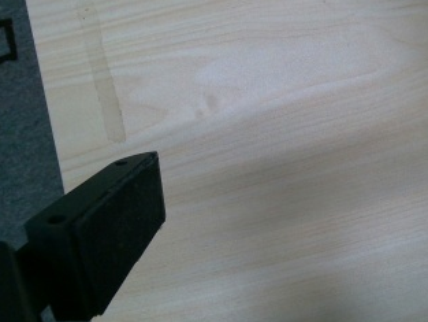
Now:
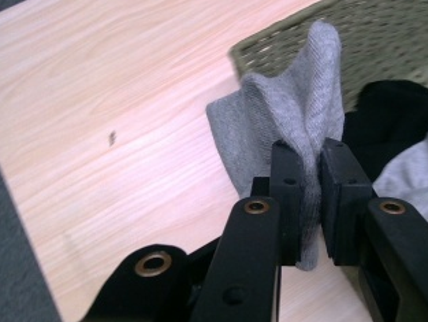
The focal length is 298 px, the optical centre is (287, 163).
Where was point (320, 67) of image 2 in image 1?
out of view
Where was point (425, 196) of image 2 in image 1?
out of view
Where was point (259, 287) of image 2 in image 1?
on the gripper
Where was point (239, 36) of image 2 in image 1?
out of view
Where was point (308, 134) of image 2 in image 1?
out of view
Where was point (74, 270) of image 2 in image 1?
[86, 53]
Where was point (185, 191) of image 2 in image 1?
out of view
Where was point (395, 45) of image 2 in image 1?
out of view
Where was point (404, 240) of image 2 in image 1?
on the gripper
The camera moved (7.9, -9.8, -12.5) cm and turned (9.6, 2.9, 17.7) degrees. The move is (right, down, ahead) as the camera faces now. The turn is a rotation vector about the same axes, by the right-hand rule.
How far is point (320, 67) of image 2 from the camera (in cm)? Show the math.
In image 1: out of view, so can't triangulate
Estimated depth ≈ 11.6 cm
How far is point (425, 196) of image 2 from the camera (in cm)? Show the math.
In image 1: out of view, so can't triangulate
Estimated depth ≈ 24.6 cm
